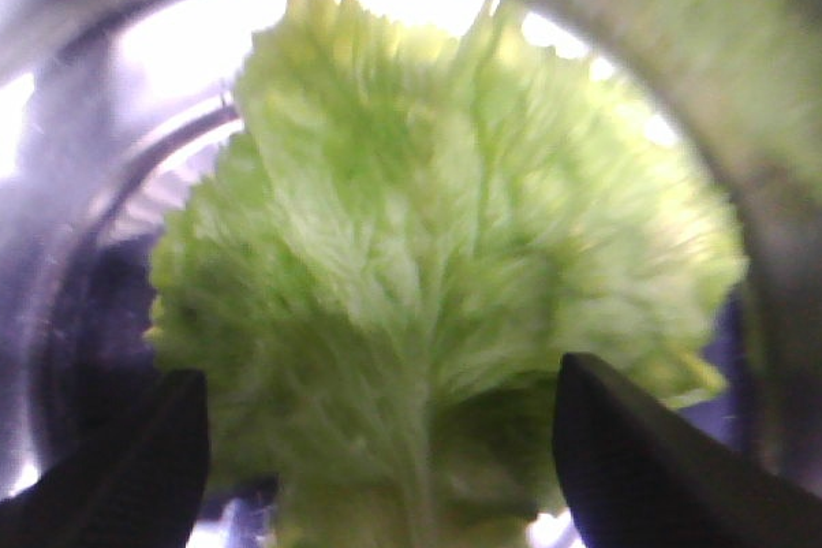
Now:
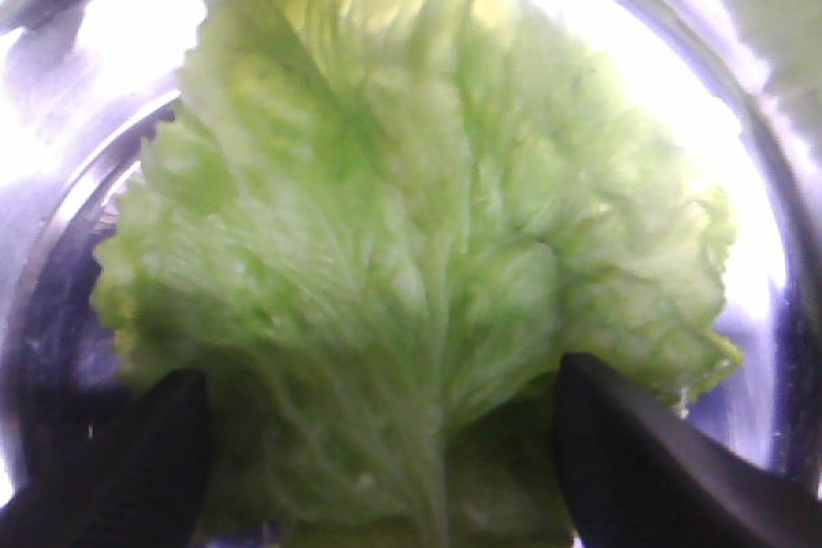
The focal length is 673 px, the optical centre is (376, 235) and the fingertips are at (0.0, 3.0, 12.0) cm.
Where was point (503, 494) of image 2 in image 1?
[483, 467]
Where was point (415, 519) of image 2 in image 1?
[401, 483]
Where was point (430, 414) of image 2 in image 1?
[418, 388]
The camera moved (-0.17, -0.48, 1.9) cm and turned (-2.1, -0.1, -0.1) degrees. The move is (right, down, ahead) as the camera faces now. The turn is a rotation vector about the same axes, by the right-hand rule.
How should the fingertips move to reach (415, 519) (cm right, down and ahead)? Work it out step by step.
Match in image 1: (401, 483)
Lens distortion: small
Corrected for the turn = (401, 483) rotated by (2.1, 0.1, 0.1) degrees = (401, 455)
Shift in y = 455 - 519 = -64 px
Pixels from centre = 455 - 235 = 220 px
Depth = (focal length · move down - pixels from centre · move ahead) / shift = (673 · (-0.48) - 220 · 1.9) / (-64) = (-323.04 - 418) / (-64) = -741.04 / (-64) = 11.6 cm
Right of the camera = (x - centre x) · depth / focal length = (415 - 376) · 11.6 / 673 = 0.7 cm
Down from the camera = (y - centre y) · depth / focal length = (519 - 235) · 11.6 / 673 = 4.9 cm
Offset = (right, down, depth) - fingertips = (0.7, 4.9, 11.6) - (0.0, 3.0, 12.0) = (0.7, 1.9, -0.4) cm
Would closing now pinch that exact spot? maybe
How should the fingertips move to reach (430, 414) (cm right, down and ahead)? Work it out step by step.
Match in image 1: (418, 388)
Lens distortion: small
Corrected for the turn = (418, 388) rotated by (2.1, 0.1, 0.1) degrees = (419, 362)
Shift in y = 362 - 414 = -52 px
Pixels from centre = 362 - 235 = 127 px
Depth = (focal length · move down - pixels from centre · move ahead) / shift = (673 · (-0.48) - 127 · 1.9) / (-52) = (-323.04 - 241.3) / (-52) = -564.34 / (-52) = 10.9 cm
Right of the camera = (x - centre x) · depth / focal length = (430 - 376) · 10.9 / 673 = 0.9 cm
Down from the camera = (y - centre y) · depth / focal length = (414 - 235) · 10.9 / 673 = 2.9 cm
Offset = (right, down, depth) - fingertips = (0.9, 2.9, 10.9) - (0.0, 3.0, 12.0) = (0.9, -0.1, -1.1) cm
Would closing now pinch that exact spot? yes
